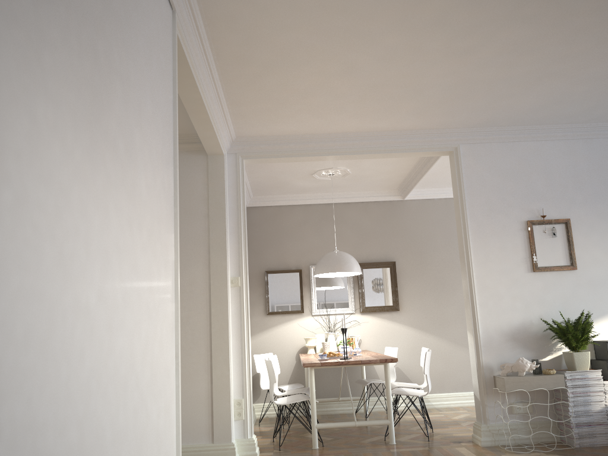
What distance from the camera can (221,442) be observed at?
4.27 m

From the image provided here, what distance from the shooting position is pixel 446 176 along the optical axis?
6387 mm

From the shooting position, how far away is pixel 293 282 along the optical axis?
677cm

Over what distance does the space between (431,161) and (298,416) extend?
3.42 metres

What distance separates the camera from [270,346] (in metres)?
6.63

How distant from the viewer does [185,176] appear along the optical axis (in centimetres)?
466

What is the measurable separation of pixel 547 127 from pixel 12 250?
192 inches

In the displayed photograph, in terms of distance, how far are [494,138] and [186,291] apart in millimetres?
3126

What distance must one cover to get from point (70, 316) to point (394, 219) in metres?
5.97

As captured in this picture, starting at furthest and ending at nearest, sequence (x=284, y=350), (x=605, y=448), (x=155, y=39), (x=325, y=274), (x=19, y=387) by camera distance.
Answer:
(x=284, y=350), (x=325, y=274), (x=605, y=448), (x=155, y=39), (x=19, y=387)

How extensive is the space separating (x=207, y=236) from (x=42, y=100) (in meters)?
3.42

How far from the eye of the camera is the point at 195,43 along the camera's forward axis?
10.0 ft

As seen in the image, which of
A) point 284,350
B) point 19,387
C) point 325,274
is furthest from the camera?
point 284,350

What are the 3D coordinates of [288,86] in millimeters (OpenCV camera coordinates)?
(-115, -1087, 3833)

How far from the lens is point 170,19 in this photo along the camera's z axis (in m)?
2.62

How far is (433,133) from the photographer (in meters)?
4.84

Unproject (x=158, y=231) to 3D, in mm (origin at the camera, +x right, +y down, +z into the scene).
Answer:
(-601, -18, 2179)

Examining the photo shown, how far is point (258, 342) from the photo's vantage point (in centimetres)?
664

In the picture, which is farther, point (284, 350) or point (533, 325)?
point (284, 350)

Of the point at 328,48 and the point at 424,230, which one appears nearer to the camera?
the point at 328,48

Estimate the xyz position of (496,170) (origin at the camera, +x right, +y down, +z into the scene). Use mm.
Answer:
(1784, -608, 4875)

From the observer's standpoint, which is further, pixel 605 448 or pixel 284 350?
pixel 284 350

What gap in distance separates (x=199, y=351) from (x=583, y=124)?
4.03 m
